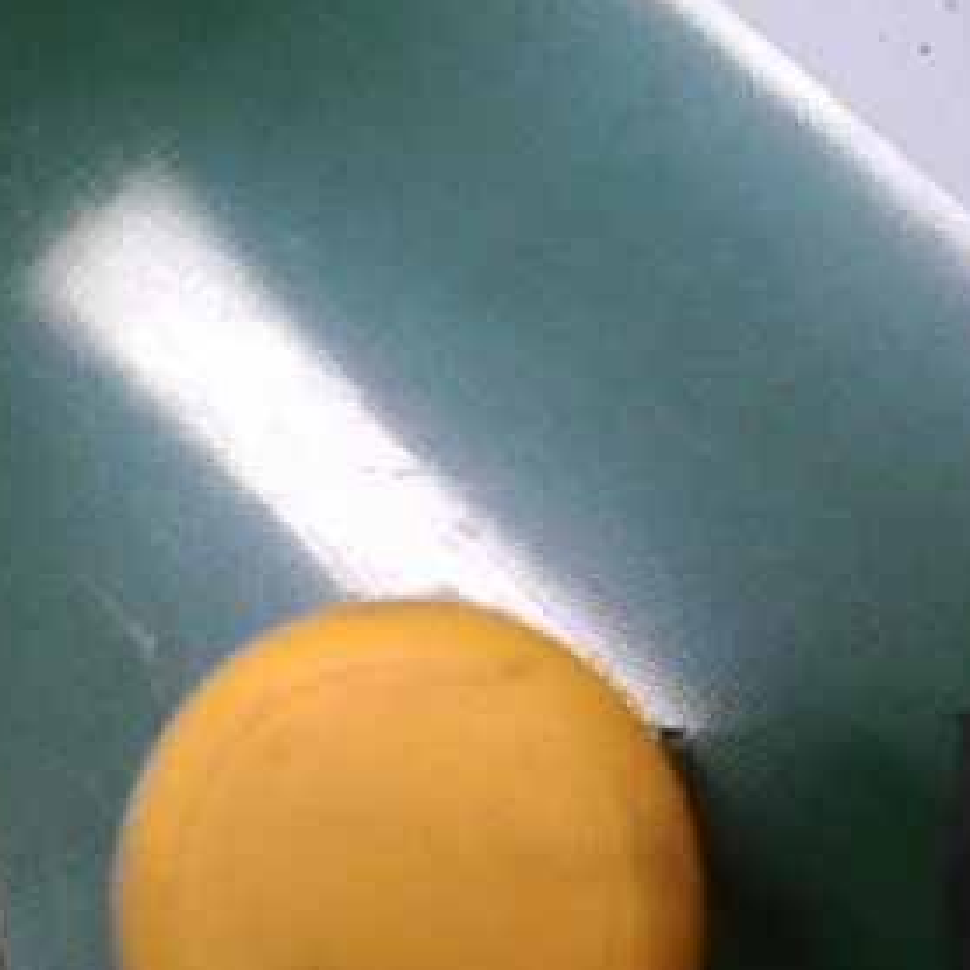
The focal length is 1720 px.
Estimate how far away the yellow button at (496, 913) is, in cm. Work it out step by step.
Real span ≈ 4.4 cm
Opposite edges: (117, 913), (702, 913)
Apparent span = 702 − 117 = 585 px
Depth = focal length × real span ÷ apparent span = 1720 × 4.4 ÷ 585 = 12.9 cm
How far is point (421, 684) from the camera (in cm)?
12.9
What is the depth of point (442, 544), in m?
0.188
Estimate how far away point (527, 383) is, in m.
0.191
